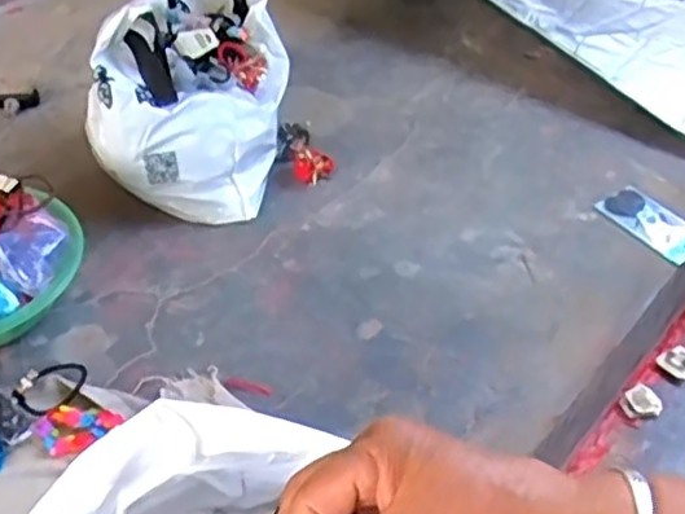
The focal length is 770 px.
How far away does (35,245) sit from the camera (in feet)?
2.61

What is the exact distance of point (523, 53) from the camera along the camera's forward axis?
1337 mm

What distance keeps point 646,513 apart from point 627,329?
0.61 meters

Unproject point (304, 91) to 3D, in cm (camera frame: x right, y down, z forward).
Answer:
(-5.8, -25.9, 120.2)

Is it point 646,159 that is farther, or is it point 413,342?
point 646,159

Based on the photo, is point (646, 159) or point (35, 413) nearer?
point (35, 413)

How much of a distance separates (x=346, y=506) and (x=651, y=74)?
3.500ft

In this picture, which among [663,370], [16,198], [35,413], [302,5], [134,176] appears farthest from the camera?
[302,5]

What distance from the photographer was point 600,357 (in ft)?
2.73

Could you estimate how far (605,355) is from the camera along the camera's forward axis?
833mm

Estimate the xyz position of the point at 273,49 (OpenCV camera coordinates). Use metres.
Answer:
(-0.095, -0.286, 1.065)

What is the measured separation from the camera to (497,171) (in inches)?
42.40

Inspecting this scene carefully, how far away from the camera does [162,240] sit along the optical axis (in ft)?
3.15

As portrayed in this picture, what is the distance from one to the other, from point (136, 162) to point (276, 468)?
0.45 metres

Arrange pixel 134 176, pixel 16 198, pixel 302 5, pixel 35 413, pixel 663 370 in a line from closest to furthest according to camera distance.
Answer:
pixel 35 413, pixel 16 198, pixel 134 176, pixel 663 370, pixel 302 5

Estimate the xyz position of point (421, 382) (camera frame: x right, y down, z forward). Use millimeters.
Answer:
(83, 132, 807)

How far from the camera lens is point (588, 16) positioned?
1.27 metres

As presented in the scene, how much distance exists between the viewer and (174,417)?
0.58 m

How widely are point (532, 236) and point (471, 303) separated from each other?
0.16 metres

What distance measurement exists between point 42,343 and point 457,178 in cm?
57.5

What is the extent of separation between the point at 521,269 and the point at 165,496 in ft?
1.62

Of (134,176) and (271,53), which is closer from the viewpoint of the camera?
(134,176)

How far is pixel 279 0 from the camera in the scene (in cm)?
149.8
